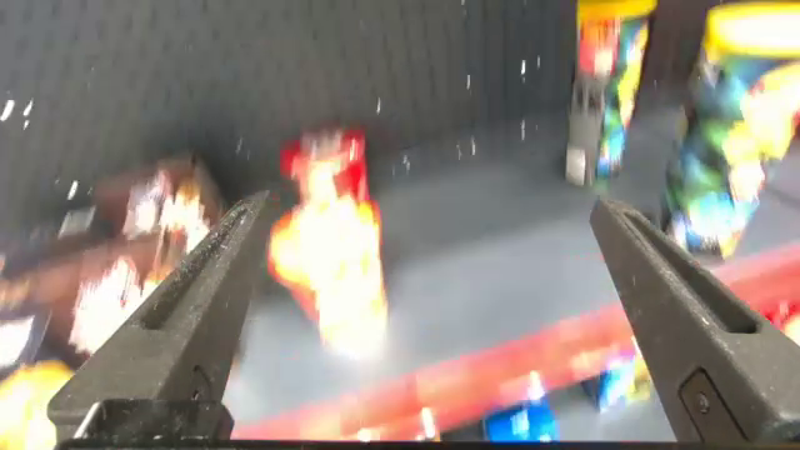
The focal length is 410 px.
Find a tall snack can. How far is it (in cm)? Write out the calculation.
Position in the image: (613, 19)
Endpoints: (573, 89), (635, 93)
Span in pixels = √((635 - 573)² + (93 - 89)²) = 62 px
Physical span ≈ 6.4 cm
Distance from the camera = focal length · physical span / span in pixels = 410 · 6.4 / 62 = 42.3 cm
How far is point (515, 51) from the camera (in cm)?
52.0
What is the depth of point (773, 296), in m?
0.376
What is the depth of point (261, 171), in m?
0.514
